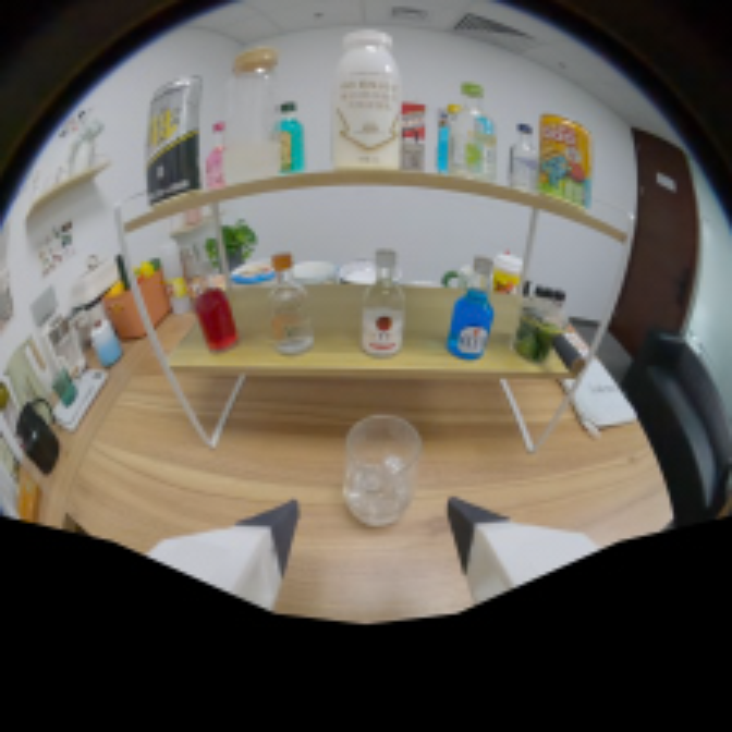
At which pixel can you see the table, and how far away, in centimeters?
(197, 465), 34.1 centimeters

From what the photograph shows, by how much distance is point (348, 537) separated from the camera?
28.1 centimetres

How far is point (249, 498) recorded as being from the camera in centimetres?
31.3

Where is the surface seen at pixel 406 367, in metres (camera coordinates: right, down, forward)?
(0.038, 0.000, 0.264)

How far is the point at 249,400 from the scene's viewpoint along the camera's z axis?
1.462ft

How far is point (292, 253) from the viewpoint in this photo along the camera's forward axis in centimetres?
197.2

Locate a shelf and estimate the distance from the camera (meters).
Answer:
(344,351), 0.282 meters

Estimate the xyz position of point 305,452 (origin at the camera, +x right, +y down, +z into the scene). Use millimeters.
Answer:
(-83, 116, 373)

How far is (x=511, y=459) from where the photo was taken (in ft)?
1.171

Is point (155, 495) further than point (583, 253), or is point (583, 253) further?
point (583, 253)

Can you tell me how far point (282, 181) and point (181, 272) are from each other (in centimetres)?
65.6

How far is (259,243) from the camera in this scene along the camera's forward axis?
6.259ft

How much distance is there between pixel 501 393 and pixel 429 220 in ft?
5.673

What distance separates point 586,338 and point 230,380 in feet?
8.801

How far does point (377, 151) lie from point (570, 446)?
0.472 meters

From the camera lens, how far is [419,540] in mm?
276

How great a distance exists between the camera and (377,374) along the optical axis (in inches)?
10.47

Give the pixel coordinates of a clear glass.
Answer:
[380, 468]

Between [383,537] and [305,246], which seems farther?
[305,246]

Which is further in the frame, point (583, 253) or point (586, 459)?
point (583, 253)
